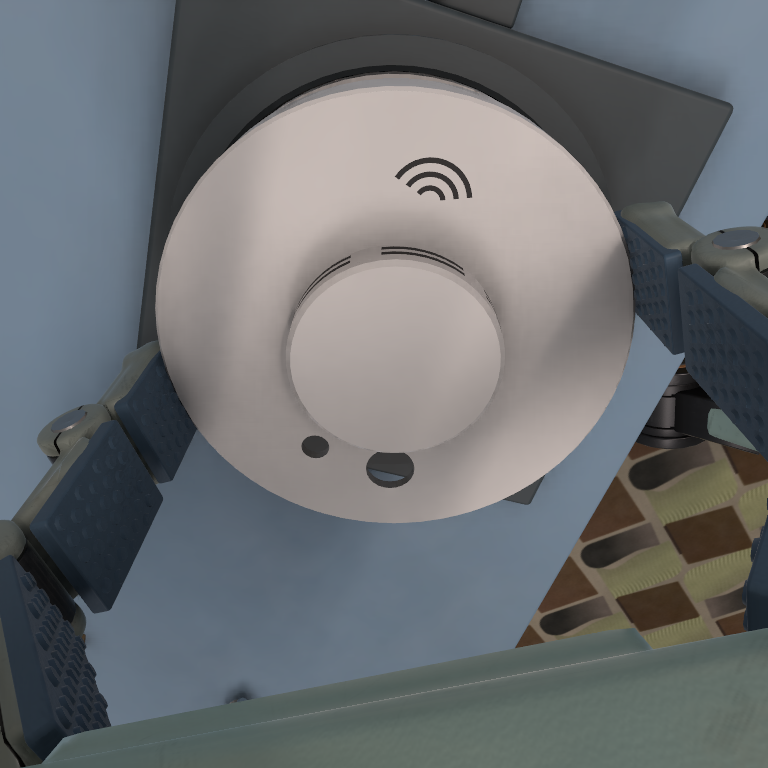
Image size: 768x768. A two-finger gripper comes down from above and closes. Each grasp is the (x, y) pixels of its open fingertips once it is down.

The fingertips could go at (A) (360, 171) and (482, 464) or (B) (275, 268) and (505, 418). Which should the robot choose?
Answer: A

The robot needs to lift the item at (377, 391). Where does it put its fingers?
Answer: [[325, 217], [455, 453]]

